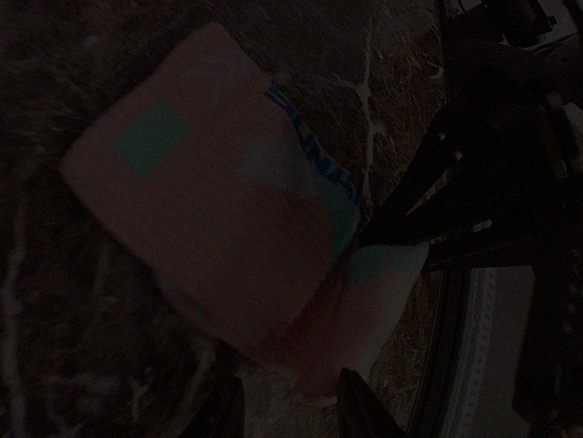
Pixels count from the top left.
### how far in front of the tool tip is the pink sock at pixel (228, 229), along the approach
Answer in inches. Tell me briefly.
Approximately 1.3 inches.

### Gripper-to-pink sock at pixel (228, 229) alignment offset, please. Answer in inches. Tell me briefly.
That's 0.8 inches left and 1.5 inches up.

